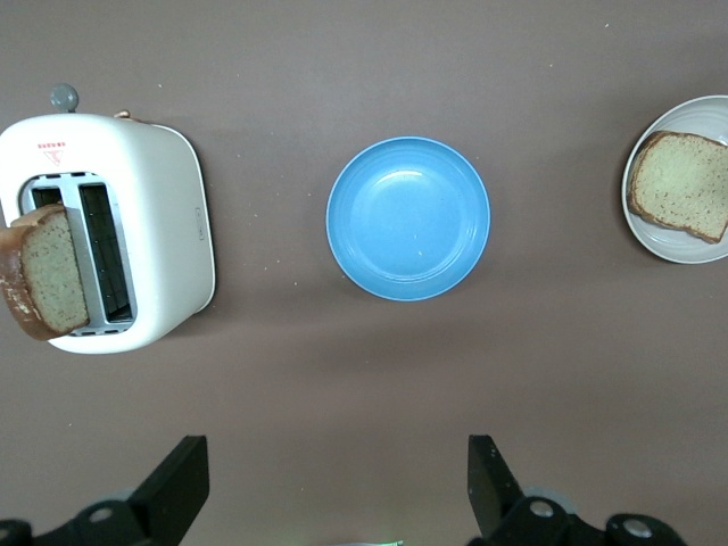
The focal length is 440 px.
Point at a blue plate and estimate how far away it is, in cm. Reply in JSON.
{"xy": [407, 220], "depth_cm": 54.8}
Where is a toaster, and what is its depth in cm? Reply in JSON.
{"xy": [159, 233], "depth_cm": 41.2}
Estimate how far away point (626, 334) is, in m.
0.593
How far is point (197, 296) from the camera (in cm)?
50.3
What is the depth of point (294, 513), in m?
0.647
